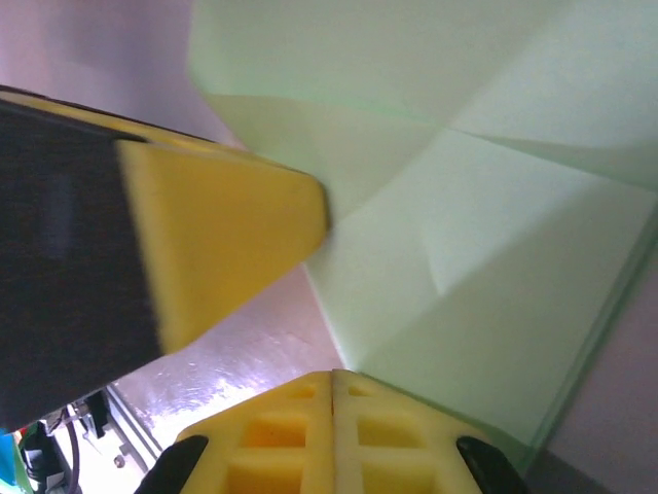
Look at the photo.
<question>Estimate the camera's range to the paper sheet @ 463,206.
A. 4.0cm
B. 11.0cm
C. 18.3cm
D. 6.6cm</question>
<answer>D.</answer>
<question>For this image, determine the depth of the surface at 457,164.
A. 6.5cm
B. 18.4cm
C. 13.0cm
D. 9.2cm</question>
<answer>A.</answer>
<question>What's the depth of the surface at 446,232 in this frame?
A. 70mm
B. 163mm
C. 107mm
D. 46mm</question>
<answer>A.</answer>
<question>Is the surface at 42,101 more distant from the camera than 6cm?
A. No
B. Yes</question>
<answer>B.</answer>
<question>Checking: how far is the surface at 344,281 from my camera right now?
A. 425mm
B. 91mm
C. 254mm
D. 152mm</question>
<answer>B.</answer>
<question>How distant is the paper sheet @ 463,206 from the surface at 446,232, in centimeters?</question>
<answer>0.6cm</answer>
